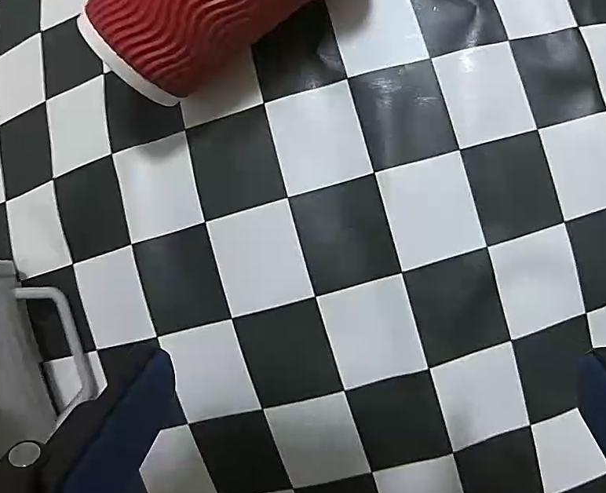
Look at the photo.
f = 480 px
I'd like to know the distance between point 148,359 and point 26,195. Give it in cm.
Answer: Roughly 17.4 centimetres.
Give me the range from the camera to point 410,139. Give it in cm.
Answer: It's about 20.2 centimetres away.
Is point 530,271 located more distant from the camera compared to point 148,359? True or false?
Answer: true
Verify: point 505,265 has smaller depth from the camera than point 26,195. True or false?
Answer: true
